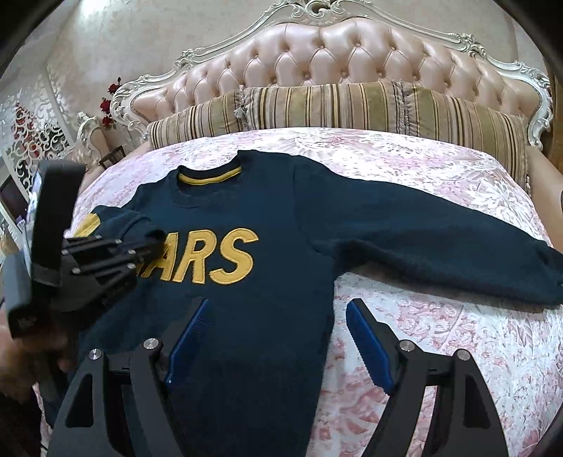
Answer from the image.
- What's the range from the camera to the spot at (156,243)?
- 21.6 centimetres
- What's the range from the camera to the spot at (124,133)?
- 113.0 centimetres
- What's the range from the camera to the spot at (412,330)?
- 13.0 centimetres
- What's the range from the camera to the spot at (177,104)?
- 81.6 centimetres
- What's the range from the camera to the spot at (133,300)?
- 19.0 centimetres
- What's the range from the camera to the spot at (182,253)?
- 22.1 centimetres
